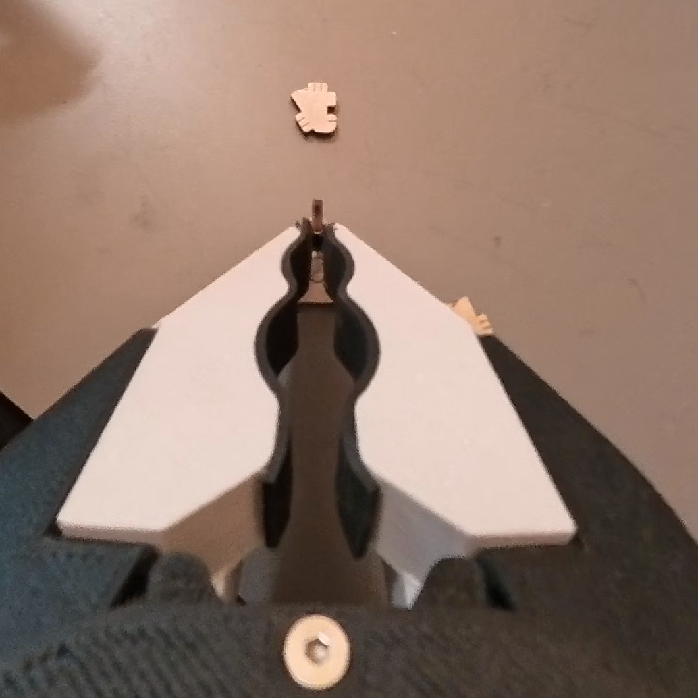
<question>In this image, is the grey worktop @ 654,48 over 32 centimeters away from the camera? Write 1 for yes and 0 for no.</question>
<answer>0</answer>
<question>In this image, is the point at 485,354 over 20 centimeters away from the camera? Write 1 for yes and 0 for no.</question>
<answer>0</answer>
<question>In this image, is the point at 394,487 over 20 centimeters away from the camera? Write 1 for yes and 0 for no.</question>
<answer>0</answer>
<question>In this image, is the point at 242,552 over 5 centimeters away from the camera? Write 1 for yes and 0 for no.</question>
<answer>1</answer>
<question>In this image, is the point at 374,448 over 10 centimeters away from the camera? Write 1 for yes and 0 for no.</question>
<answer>0</answer>
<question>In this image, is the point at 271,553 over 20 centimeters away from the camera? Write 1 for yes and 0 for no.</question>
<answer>0</answer>
